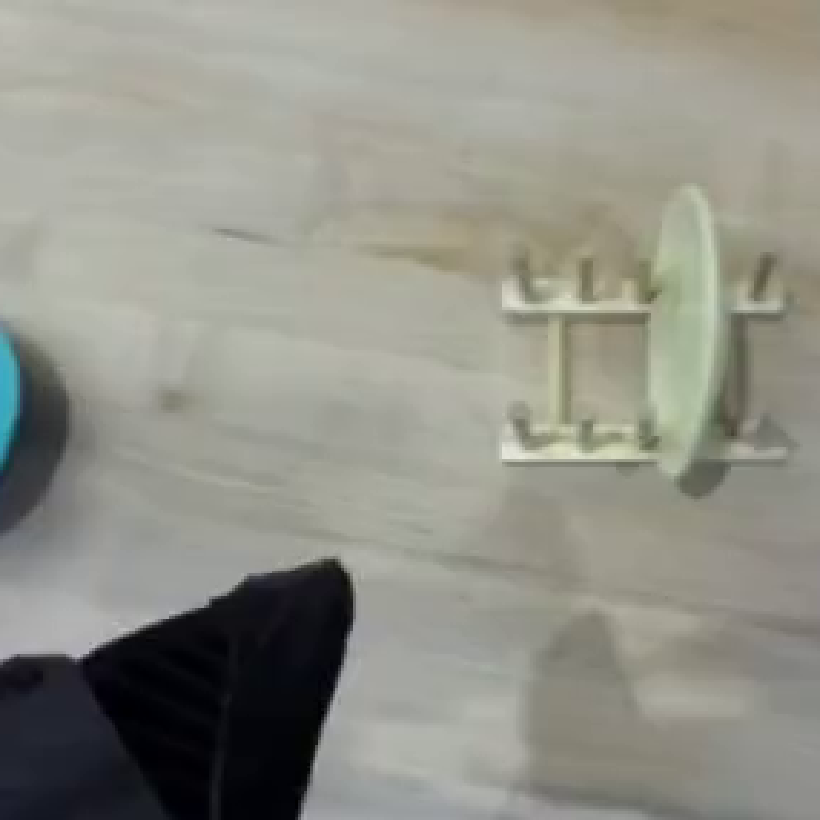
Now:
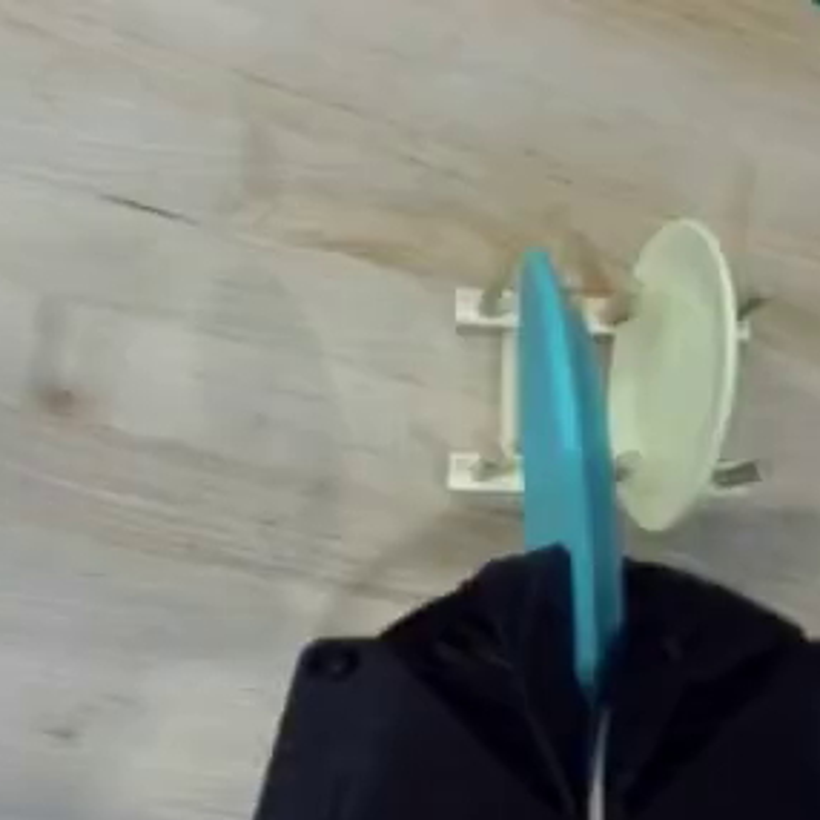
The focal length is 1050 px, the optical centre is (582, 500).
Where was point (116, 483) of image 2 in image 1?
[217, 469]
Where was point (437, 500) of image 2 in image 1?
[495, 472]
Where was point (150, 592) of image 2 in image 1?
[244, 562]
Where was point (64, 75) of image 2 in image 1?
[179, 133]
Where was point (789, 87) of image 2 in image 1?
[819, 77]
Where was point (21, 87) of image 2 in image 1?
[145, 146]
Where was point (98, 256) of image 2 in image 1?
[205, 278]
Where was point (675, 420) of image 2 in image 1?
[687, 370]
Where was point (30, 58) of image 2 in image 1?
[152, 122]
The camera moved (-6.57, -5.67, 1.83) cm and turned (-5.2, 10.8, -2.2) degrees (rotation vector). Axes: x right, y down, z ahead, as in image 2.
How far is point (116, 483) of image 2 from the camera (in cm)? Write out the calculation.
Match in image 1: (217, 469)
Lens distortion: small
With the camera's turn undone = (217, 469) rotated by (5.2, -10.8, 2.2) degrees = (-24, 346)
Shift in x = -24 - 116 = -140 px
Pixels from centre = -24 - 582 = -606 px
Depth = (focal length × move right - pixels from centre × move ahead) / shift = (1050 × (-6.57) - (-606) × 1.83) / (-140) = (-6898.5 - (-1108.98)) / (-140) = -5789.52 / (-140) = 41.4 cm
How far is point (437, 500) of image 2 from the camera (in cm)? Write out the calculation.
Match in image 1: (495, 472)
Lens distortion: small
With the camera's turn undone = (495, 472) rotated by (5.2, -10.8, 2.2) degrees = (292, 366)
Shift in x = 292 - 437 = -145 px
Pixels from centre = 292 - 582 = -290 px
Depth = (focal length × move right - pixels from centre × move ahead) / shift = (1050 × (-6.57) - (-290) × 1.83) / (-145) = (-6898.5 - (-530.7)) / (-145) = -6367.8 / (-145) = 43.9 cm
